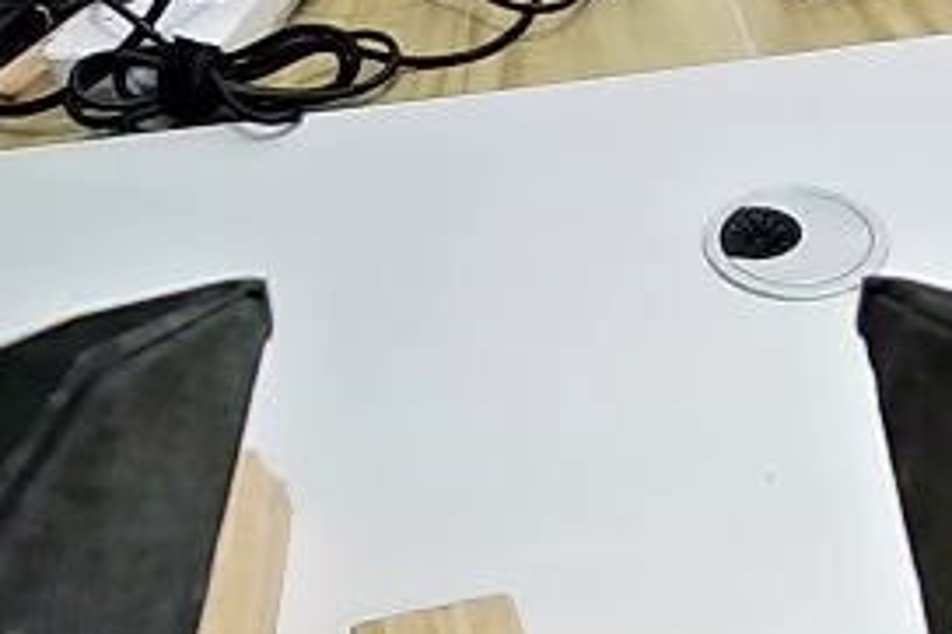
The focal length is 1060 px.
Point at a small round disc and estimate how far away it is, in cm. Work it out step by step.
Position in the image: (789, 246)
Endpoints: (705, 243), (887, 243)
Size in the image = 887 − 705 = 182 px
Real size ≈ 5.8 cm
Depth = focal length × real size ÷ size in the image = 1060 × 5.8 ÷ 182 = 33.8 cm
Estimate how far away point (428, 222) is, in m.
0.382
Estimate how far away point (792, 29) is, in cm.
48.6
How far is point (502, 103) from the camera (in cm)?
44.4
